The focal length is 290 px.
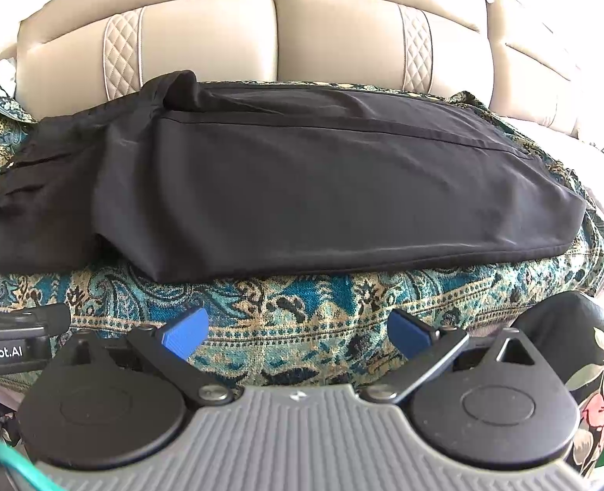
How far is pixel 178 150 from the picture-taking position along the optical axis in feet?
0.905

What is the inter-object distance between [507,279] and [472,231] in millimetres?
59

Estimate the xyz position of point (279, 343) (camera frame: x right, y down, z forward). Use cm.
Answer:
(-1.5, 6.5, 18.4)

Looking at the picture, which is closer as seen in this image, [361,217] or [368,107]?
[361,217]

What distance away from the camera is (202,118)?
12.77 inches

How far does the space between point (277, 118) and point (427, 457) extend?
35.4cm

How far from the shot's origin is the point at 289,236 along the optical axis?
0.222 m

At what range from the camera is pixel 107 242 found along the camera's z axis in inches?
7.08

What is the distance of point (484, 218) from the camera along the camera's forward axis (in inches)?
9.95

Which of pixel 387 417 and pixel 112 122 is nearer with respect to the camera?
pixel 387 417

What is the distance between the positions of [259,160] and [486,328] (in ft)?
0.859

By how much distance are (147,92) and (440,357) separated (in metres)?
0.414

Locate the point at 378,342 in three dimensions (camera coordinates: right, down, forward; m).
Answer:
(0.053, 0.067, 0.188)

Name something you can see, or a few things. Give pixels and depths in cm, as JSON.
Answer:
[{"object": "beige leather sofa", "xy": [279, 39], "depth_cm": 50.7}, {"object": "teal paisley throw", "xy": [310, 303], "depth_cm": 20.0}]

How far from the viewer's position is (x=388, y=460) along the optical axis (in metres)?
0.037

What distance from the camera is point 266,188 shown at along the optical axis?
0.253 m

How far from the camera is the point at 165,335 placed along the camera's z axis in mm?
86
